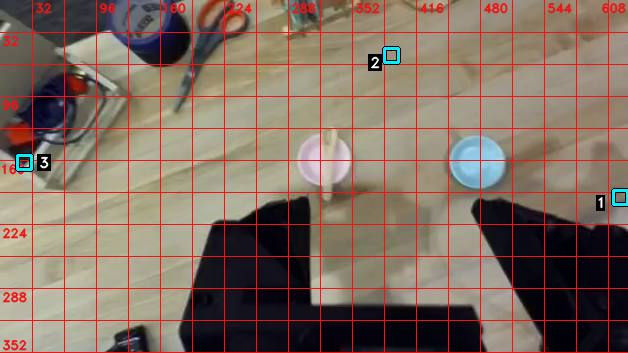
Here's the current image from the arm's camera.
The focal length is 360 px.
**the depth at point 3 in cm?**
about 54.1 centimeters

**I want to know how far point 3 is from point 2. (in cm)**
about 58.6 centimeters

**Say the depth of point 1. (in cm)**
about 51.6 centimeters

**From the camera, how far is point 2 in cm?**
about 56.1 centimeters

